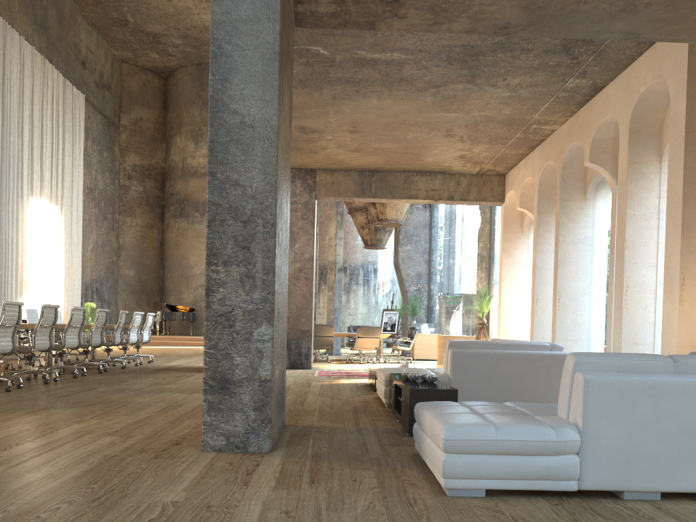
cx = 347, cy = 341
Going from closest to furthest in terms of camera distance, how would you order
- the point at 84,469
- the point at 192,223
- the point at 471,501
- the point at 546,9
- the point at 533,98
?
the point at 471,501
the point at 84,469
the point at 546,9
the point at 533,98
the point at 192,223

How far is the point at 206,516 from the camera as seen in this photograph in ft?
8.28

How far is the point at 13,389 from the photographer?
23.0 ft

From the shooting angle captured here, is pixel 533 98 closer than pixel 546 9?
No

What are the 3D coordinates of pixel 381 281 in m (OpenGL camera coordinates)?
(1.43, 2.58, -25.41)

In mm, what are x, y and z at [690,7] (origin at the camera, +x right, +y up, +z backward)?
(2544, 2482, -4431)

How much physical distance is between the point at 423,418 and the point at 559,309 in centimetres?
600

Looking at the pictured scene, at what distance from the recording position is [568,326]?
345 inches

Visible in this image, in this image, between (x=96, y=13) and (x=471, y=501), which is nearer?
(x=471, y=501)

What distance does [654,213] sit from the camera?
6743 mm

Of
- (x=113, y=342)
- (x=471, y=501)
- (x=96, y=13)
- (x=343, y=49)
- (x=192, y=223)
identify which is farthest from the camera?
(x=192, y=223)

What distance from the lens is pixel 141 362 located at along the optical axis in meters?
11.5

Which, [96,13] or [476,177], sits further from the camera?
[96,13]

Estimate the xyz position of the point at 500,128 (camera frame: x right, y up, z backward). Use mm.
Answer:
(2271, 3180, -8890)

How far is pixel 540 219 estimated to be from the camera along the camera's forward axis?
9.69 m

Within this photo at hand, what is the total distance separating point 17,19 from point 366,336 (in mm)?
13405

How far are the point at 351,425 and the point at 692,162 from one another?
4.07 m

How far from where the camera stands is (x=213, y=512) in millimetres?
2582

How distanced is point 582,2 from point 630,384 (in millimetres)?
3108

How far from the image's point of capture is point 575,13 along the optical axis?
4.56 m

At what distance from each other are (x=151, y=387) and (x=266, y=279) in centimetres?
439

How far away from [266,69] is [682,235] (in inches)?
165

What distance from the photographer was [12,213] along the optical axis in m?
16.3
